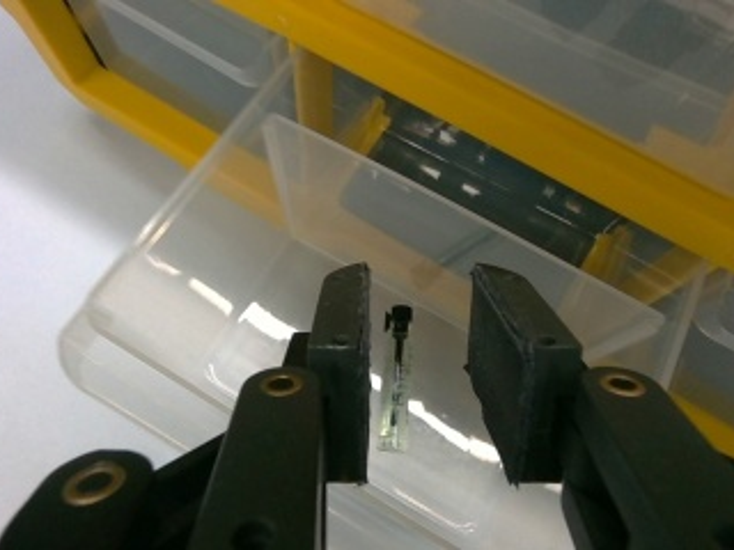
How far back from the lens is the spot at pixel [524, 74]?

The spot at pixel [524, 74] sits about 10.8 cm away.

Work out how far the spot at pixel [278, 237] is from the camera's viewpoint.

Estimated at 22.7 cm.

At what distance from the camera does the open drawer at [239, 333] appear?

About 20.9 cm from the camera.

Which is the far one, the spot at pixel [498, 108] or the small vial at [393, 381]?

The small vial at [393, 381].

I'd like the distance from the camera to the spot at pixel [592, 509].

Its depth is about 6.4 cm.

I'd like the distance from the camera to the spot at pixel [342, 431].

Around 7.6 cm.

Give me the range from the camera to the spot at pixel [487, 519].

Somewhere near 18.5 cm.

